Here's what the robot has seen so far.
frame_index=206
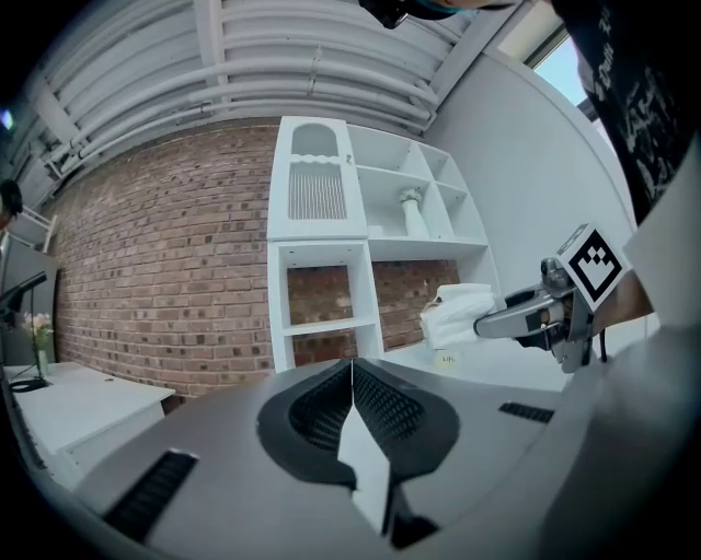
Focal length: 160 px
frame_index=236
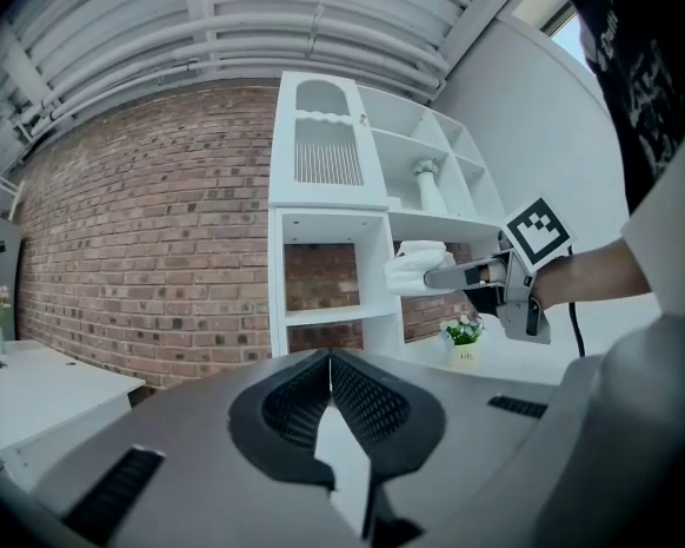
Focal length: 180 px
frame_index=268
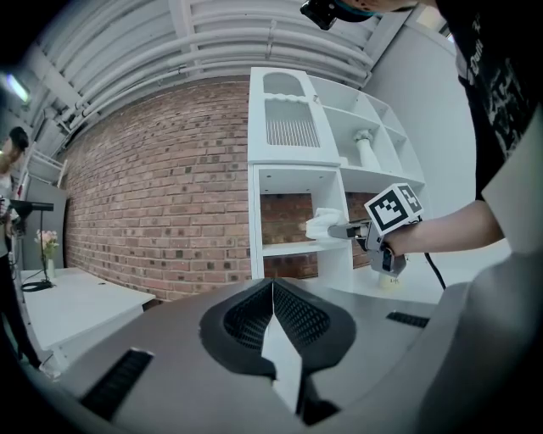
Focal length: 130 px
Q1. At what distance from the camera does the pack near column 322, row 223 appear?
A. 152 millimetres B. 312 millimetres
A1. B

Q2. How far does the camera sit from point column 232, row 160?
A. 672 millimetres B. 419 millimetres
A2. A

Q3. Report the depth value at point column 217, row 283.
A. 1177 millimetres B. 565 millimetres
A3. B

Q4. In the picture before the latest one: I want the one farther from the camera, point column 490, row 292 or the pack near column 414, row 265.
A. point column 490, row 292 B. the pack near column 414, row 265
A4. B

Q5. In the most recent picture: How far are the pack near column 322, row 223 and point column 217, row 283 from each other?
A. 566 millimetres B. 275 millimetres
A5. A

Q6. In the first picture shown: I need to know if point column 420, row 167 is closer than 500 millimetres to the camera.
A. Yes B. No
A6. B

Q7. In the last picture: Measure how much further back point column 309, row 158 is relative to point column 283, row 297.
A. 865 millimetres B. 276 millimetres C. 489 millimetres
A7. B

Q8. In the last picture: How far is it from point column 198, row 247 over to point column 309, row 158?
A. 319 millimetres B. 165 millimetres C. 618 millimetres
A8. C

